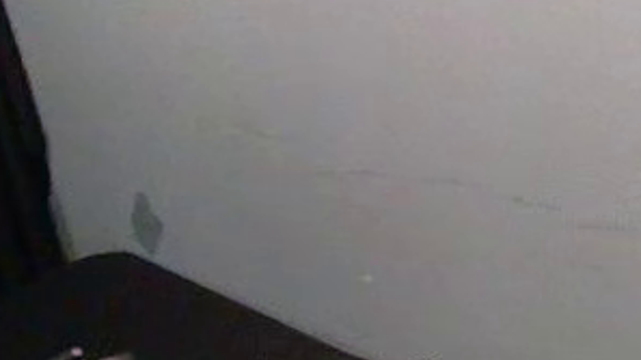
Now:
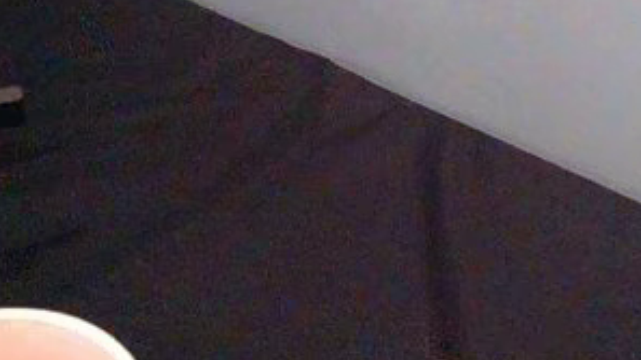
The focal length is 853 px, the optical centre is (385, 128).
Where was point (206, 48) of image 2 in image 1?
out of view
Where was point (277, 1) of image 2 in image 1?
[360, 324]
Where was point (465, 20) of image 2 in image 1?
[532, 348]
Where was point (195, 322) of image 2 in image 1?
out of view
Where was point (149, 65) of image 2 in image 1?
out of view
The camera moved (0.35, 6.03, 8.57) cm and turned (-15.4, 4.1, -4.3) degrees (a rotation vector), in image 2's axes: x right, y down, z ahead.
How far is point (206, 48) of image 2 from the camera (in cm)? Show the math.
Match in image 1: out of view, so can't triangulate
Depth ≈ 61.3 cm
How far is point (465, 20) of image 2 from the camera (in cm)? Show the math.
Match in image 1: (532, 348)
Lens distortion: small
Without the rotation = (532, 348) rotated by (15.4, -4.1, 4.3) degrees = (458, 121)
Parallax in y = 121 - 20 = 101 px
Pixels from centre = 121 - 128 = -7 px
Depth = (focal length * move down - pixels from centre * move ahead) / parallax = (853 * 6.03 - (-7) * 8.57) / 101 = (5143.59 - (-59.99)) / 101 = 5203.58 / 101 = 51.5 cm
